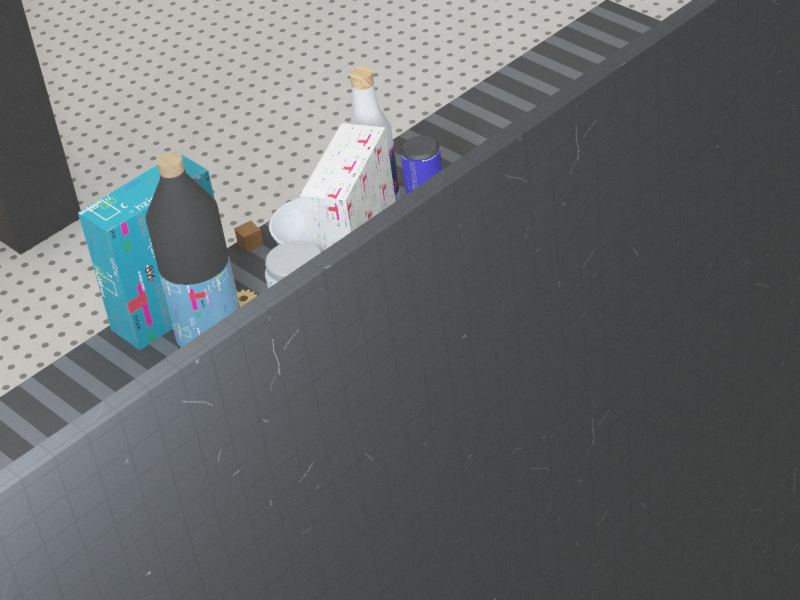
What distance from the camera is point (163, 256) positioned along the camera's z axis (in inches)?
84.77

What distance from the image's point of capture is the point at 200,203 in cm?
212.6

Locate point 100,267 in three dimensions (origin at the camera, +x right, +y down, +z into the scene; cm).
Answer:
(-38.2, -4.1, 227.7)

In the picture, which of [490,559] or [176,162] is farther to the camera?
[176,162]

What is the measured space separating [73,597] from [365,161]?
0.943m

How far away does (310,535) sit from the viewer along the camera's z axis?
63.38 inches

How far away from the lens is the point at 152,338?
233.3cm

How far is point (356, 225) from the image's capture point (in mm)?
2233

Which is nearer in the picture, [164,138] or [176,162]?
[176,162]

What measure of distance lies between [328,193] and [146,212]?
232 mm

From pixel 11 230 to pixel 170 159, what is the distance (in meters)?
1.839

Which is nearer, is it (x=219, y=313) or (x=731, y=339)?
(x=731, y=339)

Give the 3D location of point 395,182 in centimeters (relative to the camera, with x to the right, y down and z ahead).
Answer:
(-0.6, -16.1, 244.7)

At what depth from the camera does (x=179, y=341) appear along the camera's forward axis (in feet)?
7.392

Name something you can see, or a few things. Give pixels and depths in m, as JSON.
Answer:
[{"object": "block", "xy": [248, 236], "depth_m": 2.446}]

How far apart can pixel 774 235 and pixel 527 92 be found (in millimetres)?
758

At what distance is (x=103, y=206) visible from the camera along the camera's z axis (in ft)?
7.348

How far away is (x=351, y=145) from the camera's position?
7.445ft
